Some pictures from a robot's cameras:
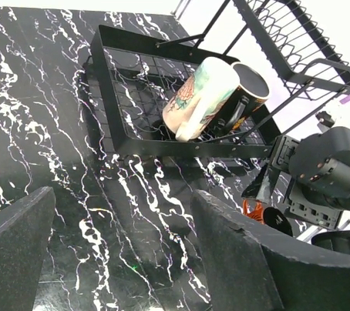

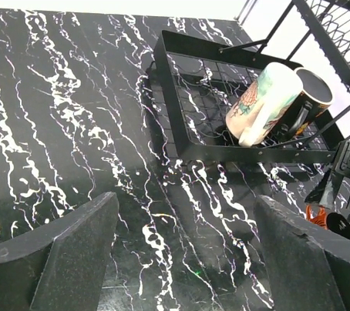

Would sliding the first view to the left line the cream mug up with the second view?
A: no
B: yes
A
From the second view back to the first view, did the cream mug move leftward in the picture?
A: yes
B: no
A
